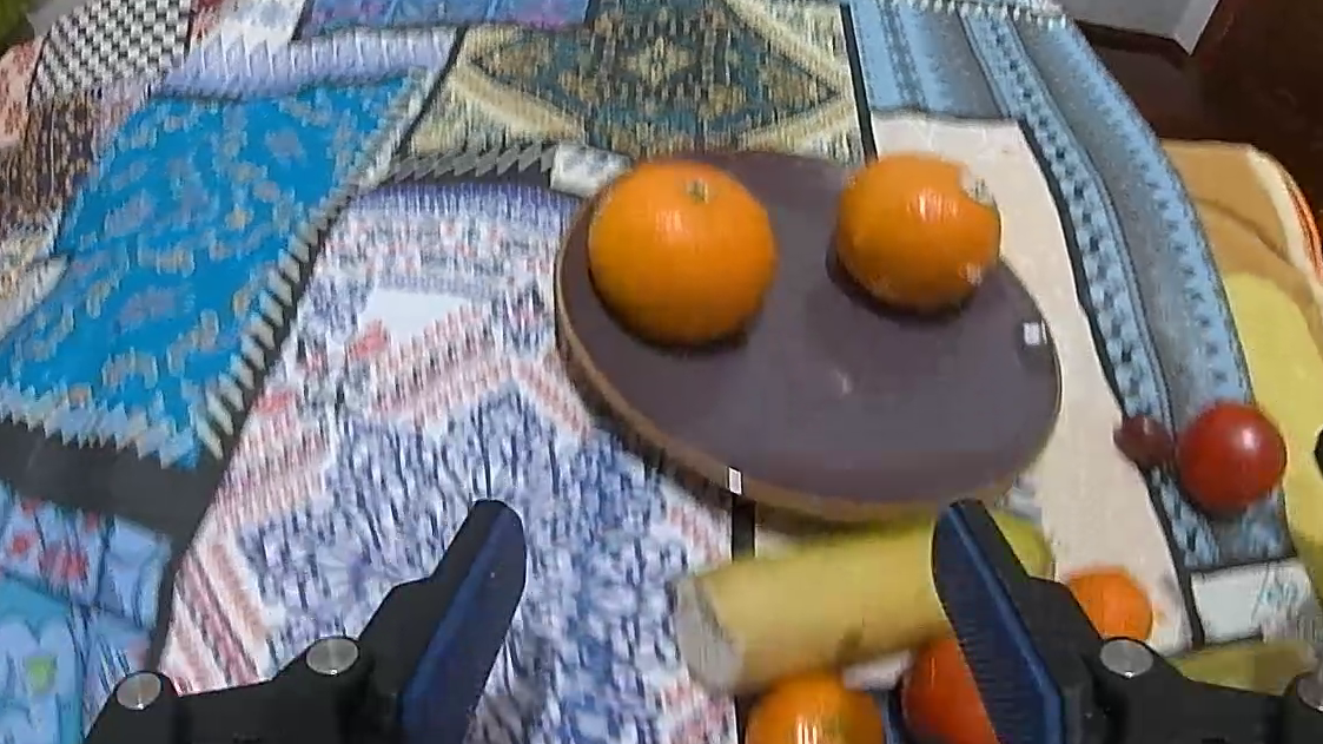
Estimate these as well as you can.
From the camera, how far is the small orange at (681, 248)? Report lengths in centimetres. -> roughly 22.5 cm
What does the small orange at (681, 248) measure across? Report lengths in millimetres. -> roughly 61 mm
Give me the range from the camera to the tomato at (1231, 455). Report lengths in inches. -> roughly 9.2 in
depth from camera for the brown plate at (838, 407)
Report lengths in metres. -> roughly 0.248 m
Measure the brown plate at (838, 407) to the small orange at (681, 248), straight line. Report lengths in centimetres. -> roughly 7.7 cm
